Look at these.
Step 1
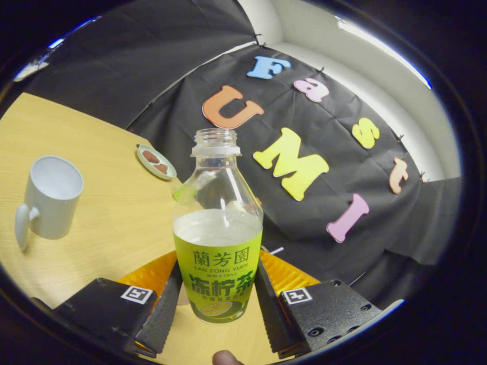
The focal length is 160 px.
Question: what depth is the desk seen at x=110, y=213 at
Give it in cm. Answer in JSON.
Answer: {"result_cm": 23.6}

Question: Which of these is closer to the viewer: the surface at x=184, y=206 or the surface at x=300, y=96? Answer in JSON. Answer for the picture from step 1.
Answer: {"result": "surface at x=184, y=206"}

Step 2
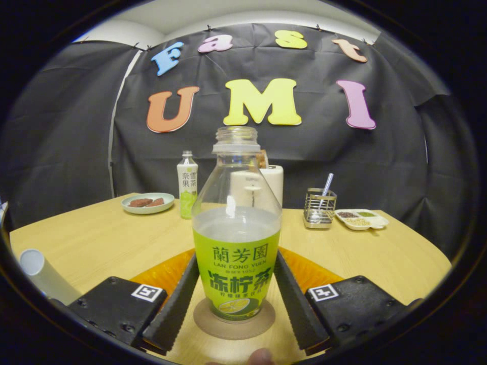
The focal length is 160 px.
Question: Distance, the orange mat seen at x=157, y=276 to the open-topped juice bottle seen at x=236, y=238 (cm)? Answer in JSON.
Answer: {"result_cm": 6.9}

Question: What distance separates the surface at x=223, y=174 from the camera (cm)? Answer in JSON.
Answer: {"result_cm": 11.3}

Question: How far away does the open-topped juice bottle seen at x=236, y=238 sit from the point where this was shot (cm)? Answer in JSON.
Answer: {"result_cm": 9.6}

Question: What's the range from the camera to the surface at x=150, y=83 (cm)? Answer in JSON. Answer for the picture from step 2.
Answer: {"result_cm": 67.4}

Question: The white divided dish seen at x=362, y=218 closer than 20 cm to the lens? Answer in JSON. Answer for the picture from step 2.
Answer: {"result": false}

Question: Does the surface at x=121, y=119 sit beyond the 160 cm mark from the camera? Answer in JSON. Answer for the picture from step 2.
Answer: {"result": false}

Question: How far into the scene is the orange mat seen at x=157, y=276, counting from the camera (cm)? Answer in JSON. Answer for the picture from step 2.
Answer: {"result_cm": 8.5}

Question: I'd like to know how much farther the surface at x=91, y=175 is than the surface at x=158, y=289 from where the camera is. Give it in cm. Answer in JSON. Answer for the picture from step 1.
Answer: {"result_cm": 19.0}

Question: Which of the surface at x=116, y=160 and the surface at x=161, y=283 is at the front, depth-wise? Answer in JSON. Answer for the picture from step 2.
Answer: {"result": "surface at x=161, y=283"}

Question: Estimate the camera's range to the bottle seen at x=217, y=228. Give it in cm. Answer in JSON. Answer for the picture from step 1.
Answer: {"result_cm": 8.6}

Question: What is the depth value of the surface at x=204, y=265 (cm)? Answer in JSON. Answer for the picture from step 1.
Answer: {"result_cm": 8.4}

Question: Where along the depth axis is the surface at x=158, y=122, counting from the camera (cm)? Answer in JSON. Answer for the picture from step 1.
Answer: {"result_cm": 78.4}

